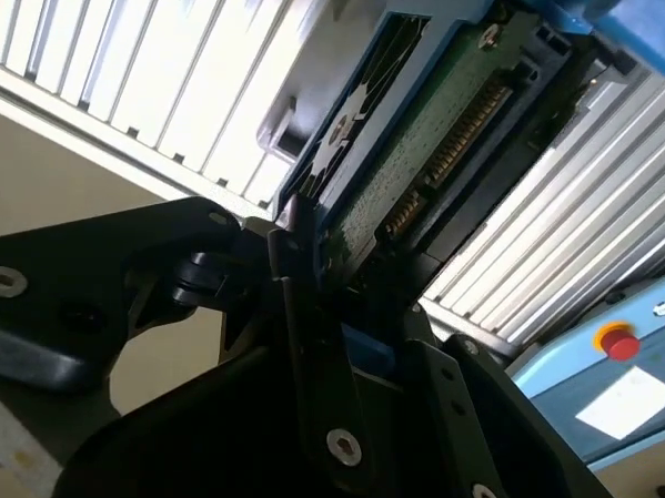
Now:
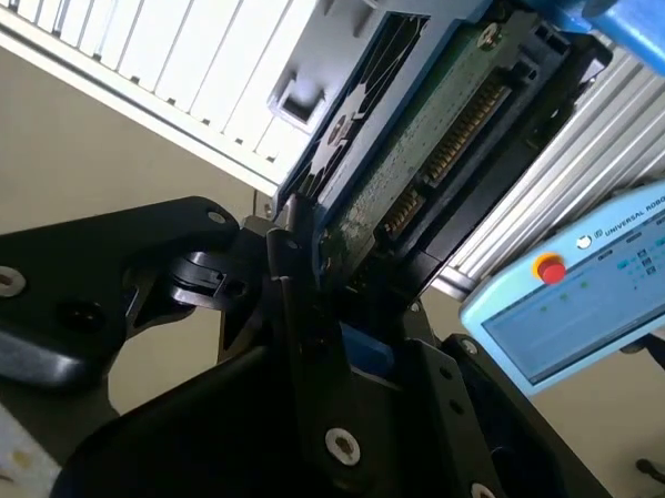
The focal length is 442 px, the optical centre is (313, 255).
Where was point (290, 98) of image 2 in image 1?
[288, 130]
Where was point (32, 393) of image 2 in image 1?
on the gripper
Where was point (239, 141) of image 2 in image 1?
[222, 182]
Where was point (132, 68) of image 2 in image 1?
[80, 91]
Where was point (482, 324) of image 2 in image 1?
hidden
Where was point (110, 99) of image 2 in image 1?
[54, 130]
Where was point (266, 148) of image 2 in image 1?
[257, 191]
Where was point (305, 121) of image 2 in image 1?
hidden
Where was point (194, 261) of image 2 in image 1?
moved
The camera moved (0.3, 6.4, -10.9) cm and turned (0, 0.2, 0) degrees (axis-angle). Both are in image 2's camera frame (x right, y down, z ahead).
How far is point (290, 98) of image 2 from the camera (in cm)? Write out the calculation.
In image 1: (288, 130)
Lens distortion: small
Without the rotation = (288, 130) rotated by (0, -0.2, 0) degrees = (286, 130)
Shift in y = 130 − 98 = 32 px
Pixels from centre = 130 − 255 = -125 px
Depth = (focal length × move down − pixels from centre × move ahead) ÷ shift = (442 × 6.4 − (-125) × (-10.9)) ÷ 32 = (2828.8 − 1362.5) ÷ 32 = 1466.3 ÷ 32 = 45.8 cm
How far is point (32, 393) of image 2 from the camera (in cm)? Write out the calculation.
In image 1: it moves with the camera, so can't triangulate
Estimated depth ≈ 6.4 cm
